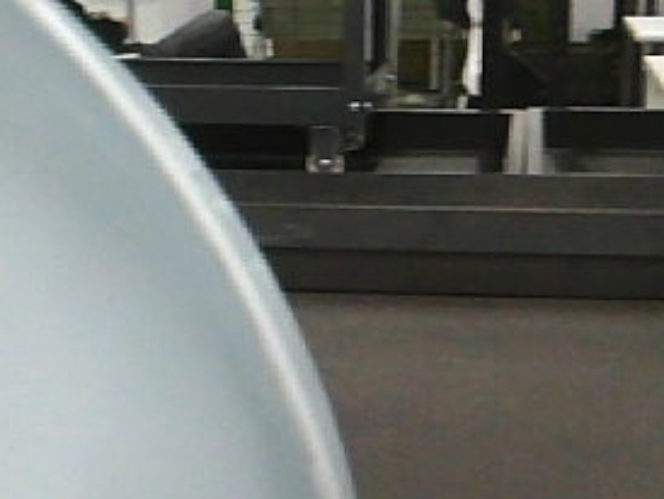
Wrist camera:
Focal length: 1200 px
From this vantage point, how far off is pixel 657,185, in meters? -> 1.247 meters or so.
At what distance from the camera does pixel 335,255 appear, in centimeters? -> The camera is 107.5 centimeters from pixel 335,255.
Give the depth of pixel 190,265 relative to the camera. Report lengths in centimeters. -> 12.4 centimeters.
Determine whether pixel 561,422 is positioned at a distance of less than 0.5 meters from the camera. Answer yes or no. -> No
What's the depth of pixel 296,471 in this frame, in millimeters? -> Close to 127 millimeters.
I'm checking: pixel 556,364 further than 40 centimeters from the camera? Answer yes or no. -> Yes
